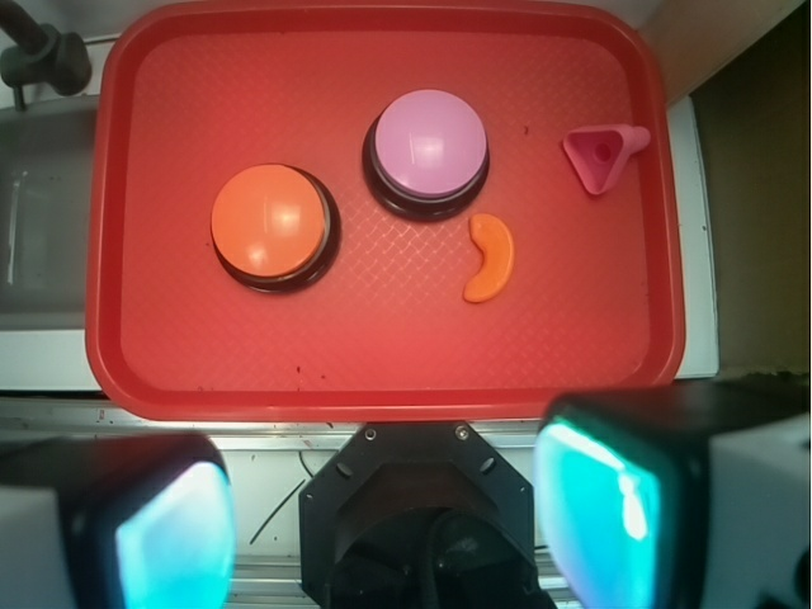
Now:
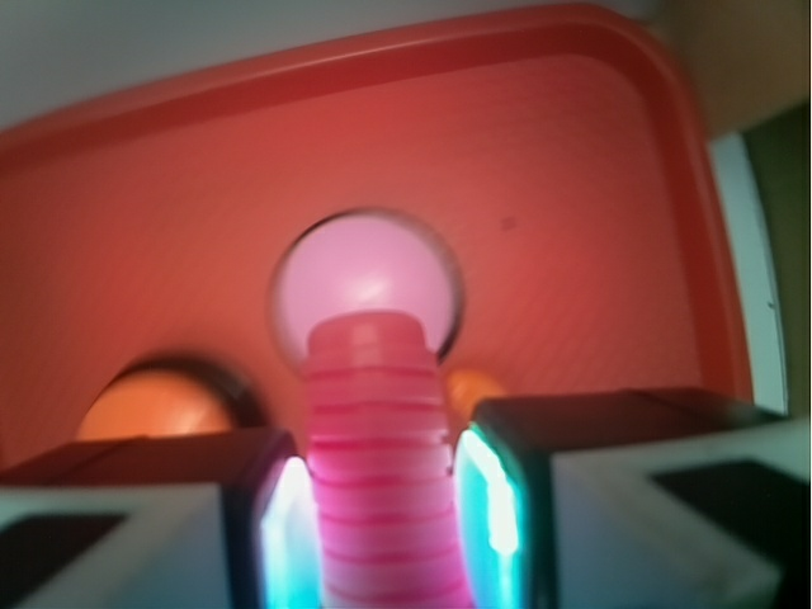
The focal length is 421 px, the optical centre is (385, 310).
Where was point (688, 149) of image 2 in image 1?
[651, 105]
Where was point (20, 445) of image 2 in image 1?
[148, 225]
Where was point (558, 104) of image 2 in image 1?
[570, 66]
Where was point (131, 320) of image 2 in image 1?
[261, 147]
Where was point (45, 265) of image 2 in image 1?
[205, 102]
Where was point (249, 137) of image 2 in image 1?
[366, 47]
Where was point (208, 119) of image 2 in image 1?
[342, 31]
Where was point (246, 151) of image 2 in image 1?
[363, 55]
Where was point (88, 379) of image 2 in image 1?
[218, 183]
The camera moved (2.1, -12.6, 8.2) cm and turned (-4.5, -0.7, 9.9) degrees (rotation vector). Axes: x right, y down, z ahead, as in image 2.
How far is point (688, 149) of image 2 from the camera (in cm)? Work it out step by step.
Same point in image 1: (651, 105)
Lens distortion: too large to triangulate
Estimated depth ≈ 19.2 cm
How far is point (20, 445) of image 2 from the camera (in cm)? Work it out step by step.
Same point in image 1: (148, 225)
Lens distortion: too large to triangulate
Estimated depth ≈ 20.6 cm
